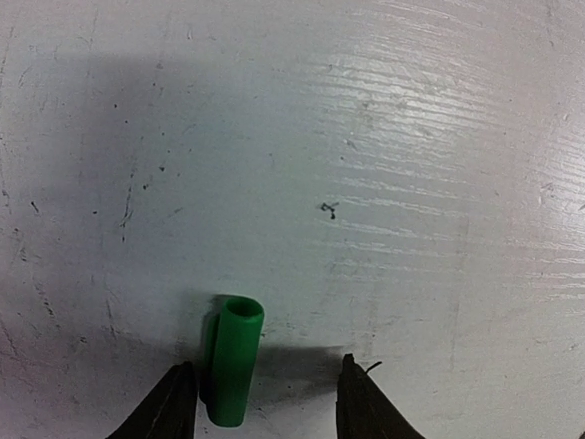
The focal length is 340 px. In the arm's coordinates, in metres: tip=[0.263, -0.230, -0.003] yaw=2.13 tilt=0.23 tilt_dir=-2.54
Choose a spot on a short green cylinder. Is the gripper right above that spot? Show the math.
Short green cylinder: pixel (236, 329)
Spot straight below the gripper: (270, 374)
Error right in the picture: about -0.008 m
Error up in the picture: about 0.021 m
Picture right, in the arm's axes = (cos(yaw), sin(yaw)) = (cos(2.13), sin(2.13)) = (-0.531, 0.848)
Picture up, in the arm's axes = (-sin(yaw), cos(yaw)) = (-0.848, -0.531)
Move = error right * picture right + error up * picture up = -0.008 * (-0.531, 0.848) + 0.021 * (-0.848, -0.531) = (-0.014, -0.018) m
New position = tip + move = (0.263, -0.230) + (-0.014, -0.018) = (0.249, -0.248) m
Length of the move = sqrt((-0.014)^2 + (-0.018)^2) = 0.023 m
Lined up (within 0.02 m)? 0.023 >= 0.02, so no
